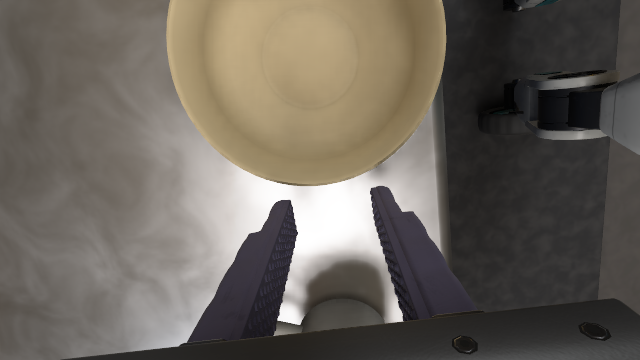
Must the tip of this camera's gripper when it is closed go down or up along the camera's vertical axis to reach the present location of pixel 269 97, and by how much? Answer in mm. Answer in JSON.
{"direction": "up", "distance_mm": 75}

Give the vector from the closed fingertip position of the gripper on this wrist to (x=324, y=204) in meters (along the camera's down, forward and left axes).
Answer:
(-0.001, 0.047, 0.005)

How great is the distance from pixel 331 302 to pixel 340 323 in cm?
2.8

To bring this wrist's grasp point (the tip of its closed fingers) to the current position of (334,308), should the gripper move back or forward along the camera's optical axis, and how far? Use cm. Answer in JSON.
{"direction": "forward", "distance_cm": 5.3}

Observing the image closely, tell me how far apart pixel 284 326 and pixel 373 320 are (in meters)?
0.069

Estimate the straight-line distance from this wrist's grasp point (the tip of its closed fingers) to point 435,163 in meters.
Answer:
0.089

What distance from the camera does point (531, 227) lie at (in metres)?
1.130

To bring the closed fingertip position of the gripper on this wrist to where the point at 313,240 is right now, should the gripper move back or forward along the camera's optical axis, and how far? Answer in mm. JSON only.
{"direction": "forward", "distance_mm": 56}

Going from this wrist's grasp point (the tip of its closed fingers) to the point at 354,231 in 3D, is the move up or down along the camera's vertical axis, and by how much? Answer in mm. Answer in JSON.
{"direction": "down", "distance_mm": 21}

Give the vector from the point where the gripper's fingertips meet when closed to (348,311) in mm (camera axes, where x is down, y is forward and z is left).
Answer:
(82, 48, -14)

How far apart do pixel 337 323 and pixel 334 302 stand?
0.026 m

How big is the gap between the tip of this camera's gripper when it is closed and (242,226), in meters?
0.091

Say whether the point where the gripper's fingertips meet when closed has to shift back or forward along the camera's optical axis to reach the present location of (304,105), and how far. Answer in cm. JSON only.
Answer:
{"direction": "forward", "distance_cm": 2.1}

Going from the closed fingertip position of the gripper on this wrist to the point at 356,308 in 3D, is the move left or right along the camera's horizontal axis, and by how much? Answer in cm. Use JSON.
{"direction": "right", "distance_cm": 2.1}

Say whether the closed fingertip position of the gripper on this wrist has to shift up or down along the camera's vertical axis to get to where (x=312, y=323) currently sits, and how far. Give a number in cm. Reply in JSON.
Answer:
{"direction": "down", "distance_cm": 9.1}

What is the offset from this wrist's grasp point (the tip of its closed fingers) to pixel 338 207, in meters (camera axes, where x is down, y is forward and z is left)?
(0.002, 0.047, -0.006)

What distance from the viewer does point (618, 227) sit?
3.703 ft

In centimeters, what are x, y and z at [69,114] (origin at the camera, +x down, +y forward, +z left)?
(-4.8, 24.5, 18.5)

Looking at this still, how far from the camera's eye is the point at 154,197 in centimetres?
26.0

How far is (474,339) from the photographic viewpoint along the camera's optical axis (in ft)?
0.215
